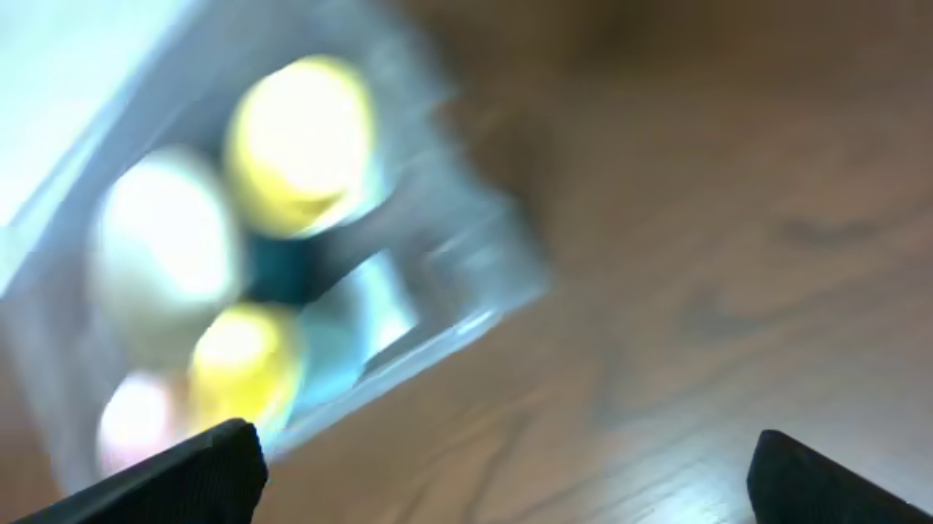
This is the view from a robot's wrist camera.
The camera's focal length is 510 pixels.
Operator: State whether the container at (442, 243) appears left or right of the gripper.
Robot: The answer is left.
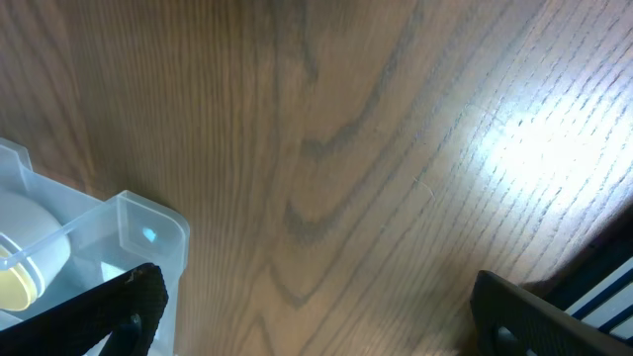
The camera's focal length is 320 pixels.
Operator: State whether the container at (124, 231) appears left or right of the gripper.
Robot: The answer is left.
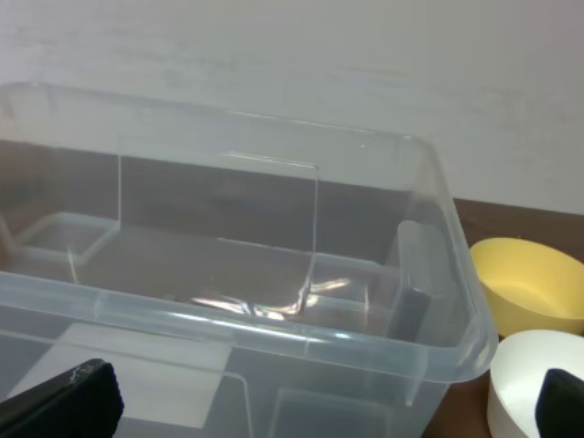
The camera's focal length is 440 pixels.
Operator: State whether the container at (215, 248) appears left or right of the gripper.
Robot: The answer is left.
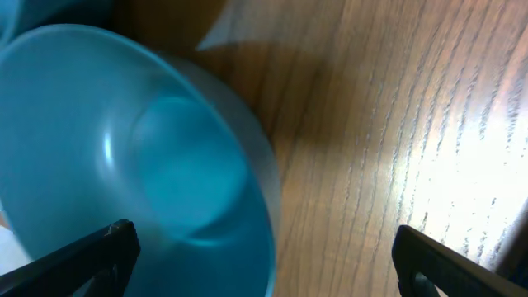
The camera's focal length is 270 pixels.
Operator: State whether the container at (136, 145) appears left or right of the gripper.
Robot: The answer is left.
